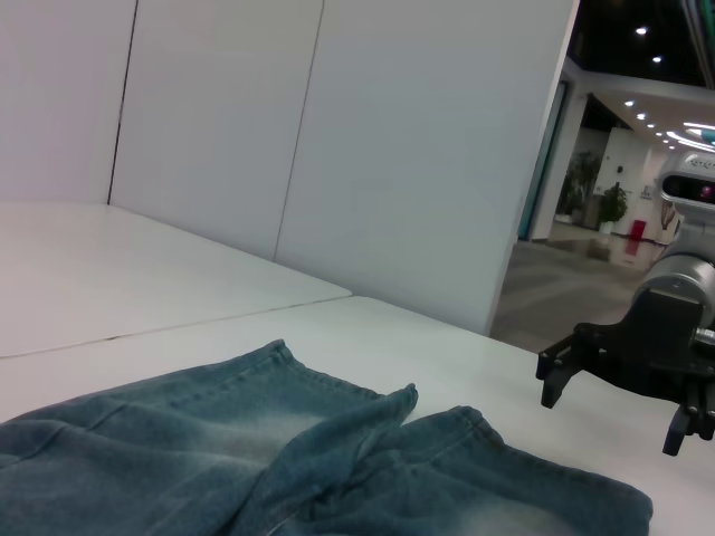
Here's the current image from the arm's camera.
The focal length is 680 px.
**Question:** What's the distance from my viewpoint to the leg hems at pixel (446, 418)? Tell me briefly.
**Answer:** I'd estimate 565mm.

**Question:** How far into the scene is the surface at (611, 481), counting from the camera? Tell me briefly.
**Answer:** Its depth is about 528mm.

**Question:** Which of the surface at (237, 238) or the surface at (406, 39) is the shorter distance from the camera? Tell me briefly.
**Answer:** The nearer one is the surface at (406, 39).

